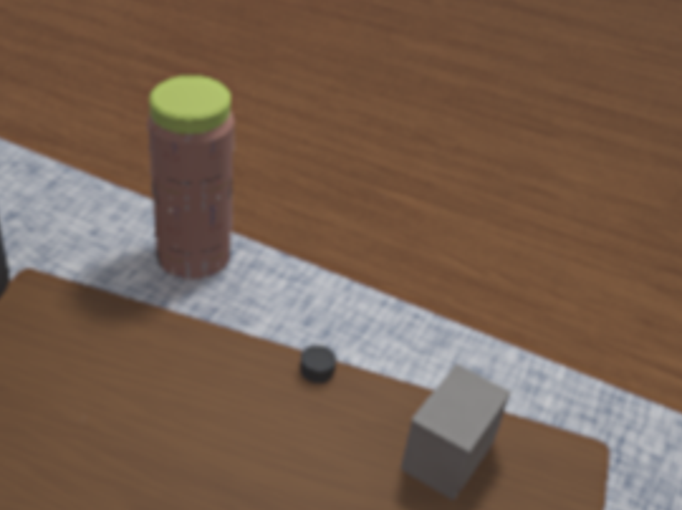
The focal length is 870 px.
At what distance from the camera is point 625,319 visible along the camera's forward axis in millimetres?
1633

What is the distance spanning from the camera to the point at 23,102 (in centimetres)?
201.5

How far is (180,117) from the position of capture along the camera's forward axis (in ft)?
1.872

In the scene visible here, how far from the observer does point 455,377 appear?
0.555 m

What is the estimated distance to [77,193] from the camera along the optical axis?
740 millimetres

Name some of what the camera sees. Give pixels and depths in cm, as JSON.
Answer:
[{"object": "block", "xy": [453, 430], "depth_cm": 52.3}, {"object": "jar", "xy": [190, 175], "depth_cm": 59.8}]

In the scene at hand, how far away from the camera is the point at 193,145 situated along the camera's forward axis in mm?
582

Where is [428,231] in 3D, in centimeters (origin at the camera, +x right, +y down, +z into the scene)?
(16.8, -4.9, 177.3)

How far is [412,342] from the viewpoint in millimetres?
644

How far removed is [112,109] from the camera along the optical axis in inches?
79.50
